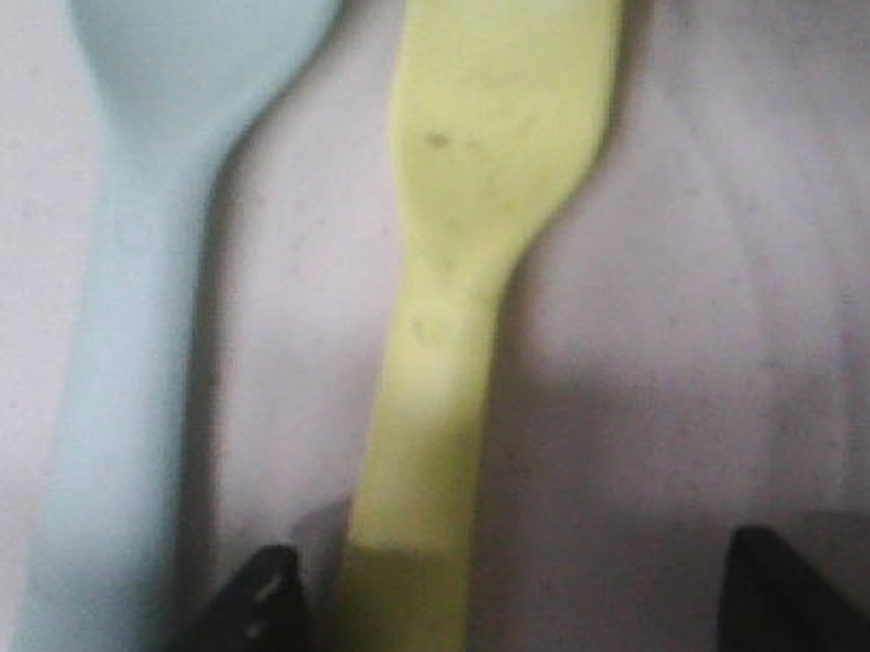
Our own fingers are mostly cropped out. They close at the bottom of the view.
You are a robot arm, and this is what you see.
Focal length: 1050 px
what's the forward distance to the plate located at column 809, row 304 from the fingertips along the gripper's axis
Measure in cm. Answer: ~1.6 cm
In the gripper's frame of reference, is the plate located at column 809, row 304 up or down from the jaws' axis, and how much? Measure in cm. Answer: up: 3.2 cm
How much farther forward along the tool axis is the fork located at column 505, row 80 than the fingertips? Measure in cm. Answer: ~1.6 cm
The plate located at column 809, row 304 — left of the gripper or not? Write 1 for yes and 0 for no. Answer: 0
